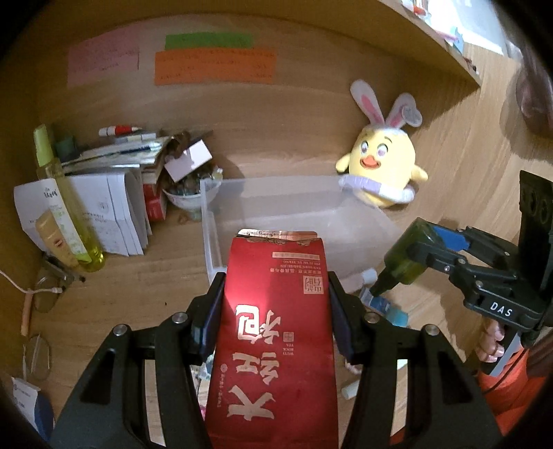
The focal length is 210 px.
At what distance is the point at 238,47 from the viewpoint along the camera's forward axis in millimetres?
267

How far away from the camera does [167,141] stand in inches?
10.73

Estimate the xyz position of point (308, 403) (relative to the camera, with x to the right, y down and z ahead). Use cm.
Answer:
(1.3, 7.0, 6.0)

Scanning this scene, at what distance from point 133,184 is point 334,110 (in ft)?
1.429

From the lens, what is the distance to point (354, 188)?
35.9 cm

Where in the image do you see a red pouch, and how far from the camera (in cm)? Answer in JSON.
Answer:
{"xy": [272, 338], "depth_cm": 8.2}

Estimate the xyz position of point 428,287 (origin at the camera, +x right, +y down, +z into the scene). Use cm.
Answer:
(25.9, 10.9, 28.2)

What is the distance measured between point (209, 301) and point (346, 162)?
452 mm

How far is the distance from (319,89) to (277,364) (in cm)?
47.0

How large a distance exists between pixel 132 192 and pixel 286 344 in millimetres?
238

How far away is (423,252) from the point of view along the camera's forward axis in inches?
5.71

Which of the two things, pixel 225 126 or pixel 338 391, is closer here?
pixel 338 391

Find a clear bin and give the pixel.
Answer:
(297, 221)

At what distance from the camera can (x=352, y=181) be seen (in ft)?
1.188

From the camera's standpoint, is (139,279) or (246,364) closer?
(246,364)

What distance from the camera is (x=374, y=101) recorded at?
381 mm

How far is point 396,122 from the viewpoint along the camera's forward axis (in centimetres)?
37.4

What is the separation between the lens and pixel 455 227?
337mm

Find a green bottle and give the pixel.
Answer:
[404,259]

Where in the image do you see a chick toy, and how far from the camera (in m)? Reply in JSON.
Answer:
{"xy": [380, 169], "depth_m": 0.381}

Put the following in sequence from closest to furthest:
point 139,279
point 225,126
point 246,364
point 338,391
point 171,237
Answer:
point 246,364
point 338,391
point 139,279
point 171,237
point 225,126
